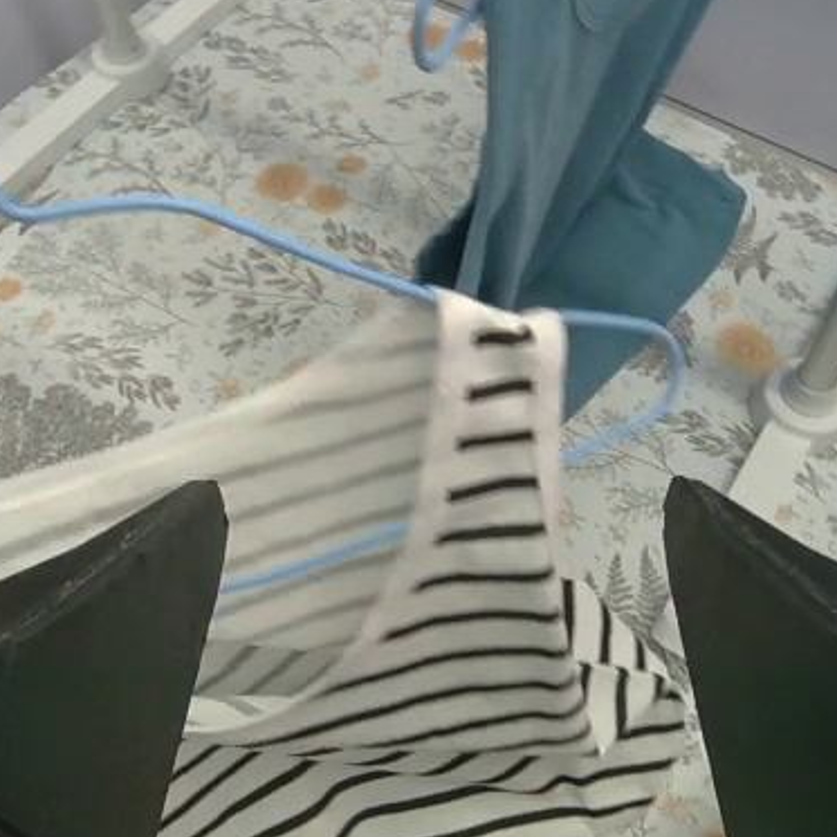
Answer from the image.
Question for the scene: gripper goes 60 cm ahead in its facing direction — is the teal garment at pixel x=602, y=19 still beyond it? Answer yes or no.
No
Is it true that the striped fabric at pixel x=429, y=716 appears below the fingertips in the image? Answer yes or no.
Yes
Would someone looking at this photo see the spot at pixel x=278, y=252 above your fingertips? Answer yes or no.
Yes
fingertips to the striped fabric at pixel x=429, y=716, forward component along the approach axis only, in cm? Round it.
About 4 cm
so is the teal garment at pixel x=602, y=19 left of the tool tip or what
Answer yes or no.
No
